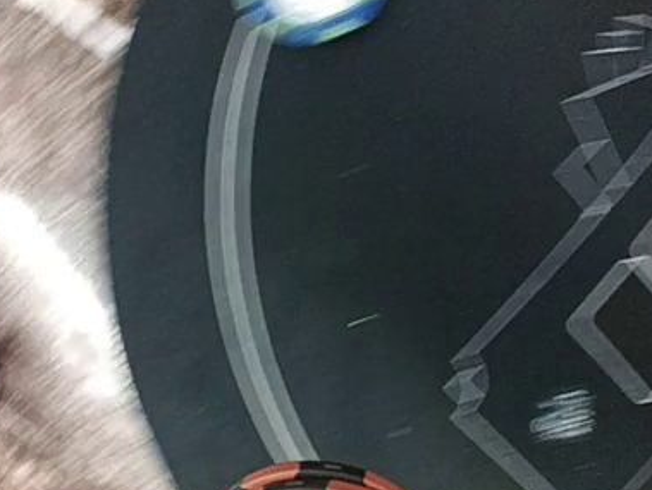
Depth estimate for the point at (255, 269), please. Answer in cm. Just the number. 19.5
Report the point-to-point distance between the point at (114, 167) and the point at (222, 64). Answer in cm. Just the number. 5.3
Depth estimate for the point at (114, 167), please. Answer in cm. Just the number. 19.8
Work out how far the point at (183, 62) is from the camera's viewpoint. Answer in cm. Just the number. 19.7
